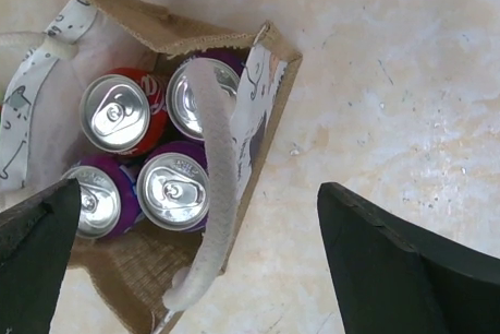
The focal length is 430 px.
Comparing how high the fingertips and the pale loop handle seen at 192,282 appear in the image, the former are higher.
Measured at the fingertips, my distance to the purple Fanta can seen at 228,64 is 14.9 centimetres.
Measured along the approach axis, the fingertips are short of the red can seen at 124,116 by 12.0 centimetres.
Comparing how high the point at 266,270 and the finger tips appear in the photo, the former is lower.
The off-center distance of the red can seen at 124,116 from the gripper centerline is 5.5 centimetres left.
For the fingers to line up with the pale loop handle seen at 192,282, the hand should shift 0.4 centimetres left.
